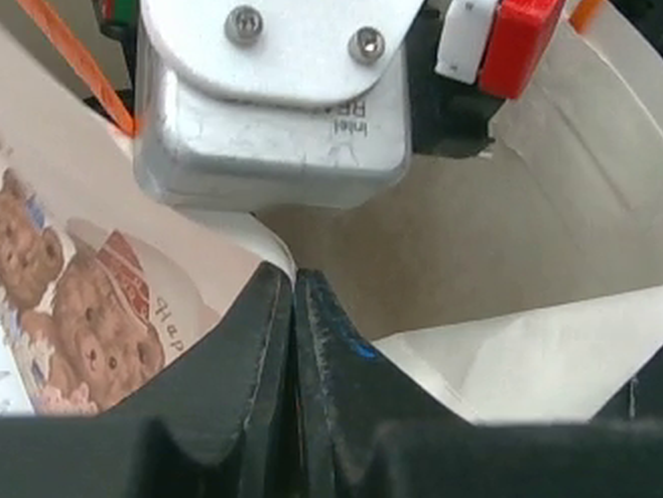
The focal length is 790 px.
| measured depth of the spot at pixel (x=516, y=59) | 12 centimetres |
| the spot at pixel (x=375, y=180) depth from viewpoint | 12 centimetres |
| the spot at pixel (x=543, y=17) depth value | 11 centimetres |
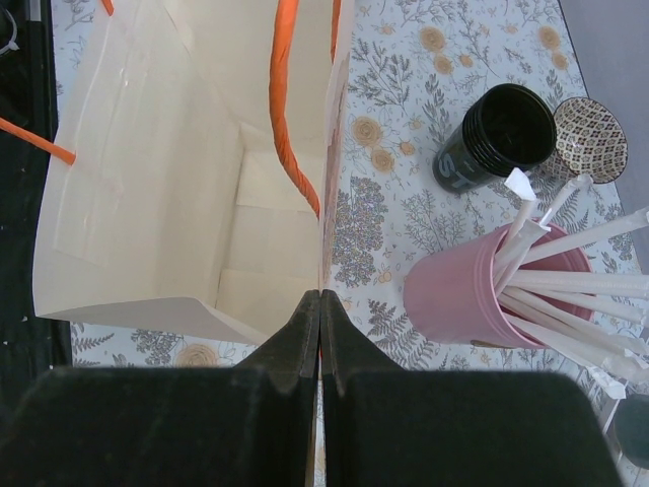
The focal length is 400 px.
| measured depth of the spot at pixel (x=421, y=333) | 45 centimetres |
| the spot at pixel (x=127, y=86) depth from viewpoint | 21 centimetres |
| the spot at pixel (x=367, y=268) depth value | 45 centimetres |
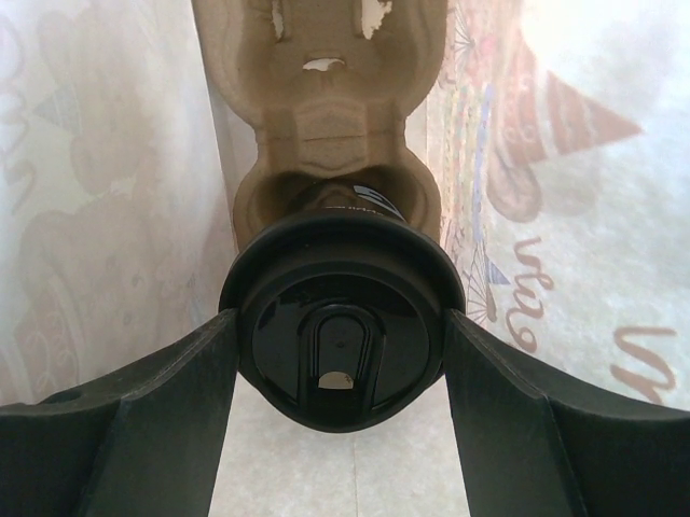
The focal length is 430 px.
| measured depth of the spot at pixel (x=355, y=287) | 13 centimetres |
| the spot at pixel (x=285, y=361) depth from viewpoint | 15 centimetres |
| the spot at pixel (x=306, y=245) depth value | 13 centimetres |
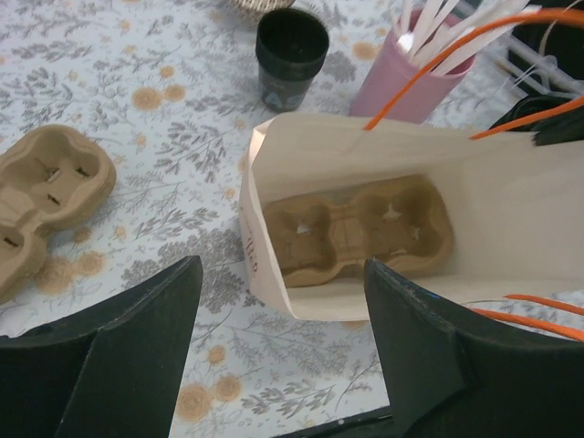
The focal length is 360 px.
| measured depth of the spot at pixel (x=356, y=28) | 61 centimetres |
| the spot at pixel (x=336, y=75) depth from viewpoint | 57 centimetres |
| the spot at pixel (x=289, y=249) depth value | 43 centimetres |
